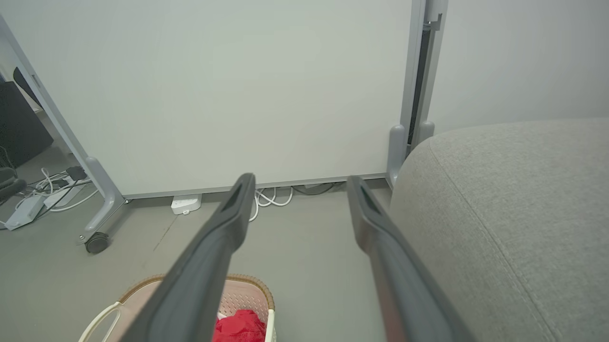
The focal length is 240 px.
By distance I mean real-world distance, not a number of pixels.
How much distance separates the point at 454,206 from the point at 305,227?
0.469 m

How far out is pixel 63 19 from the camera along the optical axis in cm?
49.8

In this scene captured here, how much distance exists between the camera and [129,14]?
49.4 cm

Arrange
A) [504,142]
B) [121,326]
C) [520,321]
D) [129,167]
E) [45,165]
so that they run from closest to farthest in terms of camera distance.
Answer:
[520,321], [504,142], [121,326], [129,167], [45,165]

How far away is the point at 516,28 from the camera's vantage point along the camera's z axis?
1.635ft

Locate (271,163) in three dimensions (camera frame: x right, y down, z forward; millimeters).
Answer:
(-96, -18, 712)

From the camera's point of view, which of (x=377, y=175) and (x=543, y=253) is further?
(x=377, y=175)

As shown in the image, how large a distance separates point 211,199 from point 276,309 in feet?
1.590

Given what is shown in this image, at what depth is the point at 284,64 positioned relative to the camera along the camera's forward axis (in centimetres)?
55.2

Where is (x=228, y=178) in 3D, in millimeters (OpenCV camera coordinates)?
(-240, 30, 747)

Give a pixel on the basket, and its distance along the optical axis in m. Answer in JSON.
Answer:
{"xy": [252, 289], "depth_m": 0.412}

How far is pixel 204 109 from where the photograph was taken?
0.618 meters

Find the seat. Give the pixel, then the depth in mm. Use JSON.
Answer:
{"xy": [513, 209], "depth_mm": 224}

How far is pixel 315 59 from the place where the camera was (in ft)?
1.787

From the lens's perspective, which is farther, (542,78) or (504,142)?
(542,78)

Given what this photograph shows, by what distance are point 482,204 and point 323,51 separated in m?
0.448

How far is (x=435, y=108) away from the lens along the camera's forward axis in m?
0.617

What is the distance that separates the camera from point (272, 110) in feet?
2.027

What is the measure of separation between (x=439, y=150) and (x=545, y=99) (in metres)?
0.523
